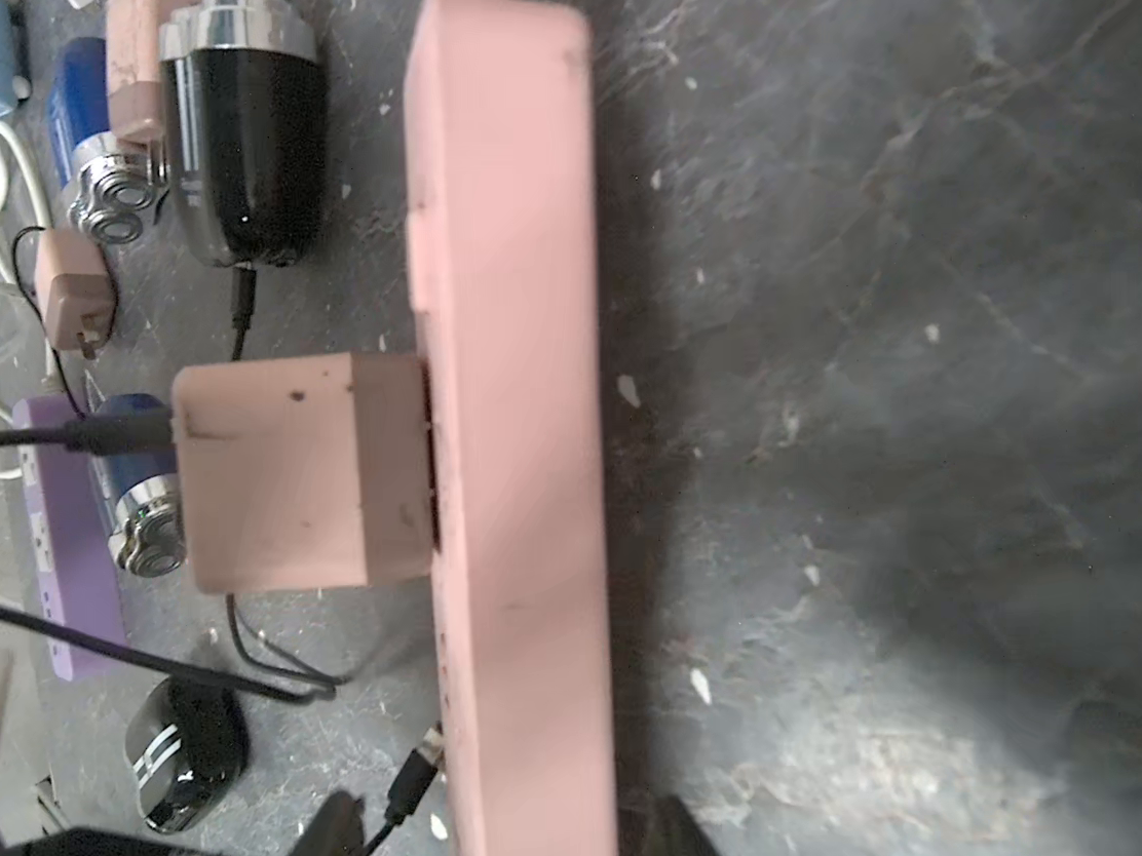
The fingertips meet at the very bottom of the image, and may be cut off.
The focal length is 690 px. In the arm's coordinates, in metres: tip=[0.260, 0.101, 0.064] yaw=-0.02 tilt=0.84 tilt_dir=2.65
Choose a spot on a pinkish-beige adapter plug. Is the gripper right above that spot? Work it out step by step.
Pinkish-beige adapter plug: at (70, 268)
Spot straight below the gripper: (514, 823)
Offset right in the image ≈ -0.346 m
Offset up in the image ≈ 0.095 m
Image right, in the arm's axes = (cos(yaw), sin(yaw)) = (cos(-0.02), sin(-0.02)) = (1.000, -0.020)
Image up, in the arm's axes = (-sin(yaw), cos(yaw)) = (0.020, 1.000)
Move = offset right × image right + offset up × image up = -0.346 × (1.000, -0.020) + 0.095 × (0.020, 1.000) = (-0.344, 0.102) m
New position = tip + move = (0.260, 0.101) + (-0.344, 0.102) = (-0.084, 0.203) m
Length of the move = √((-0.344)² + 0.102²) = 0.359 m
Lined up (within 0.02 m)? 0.359 ≥ 0.02, so no
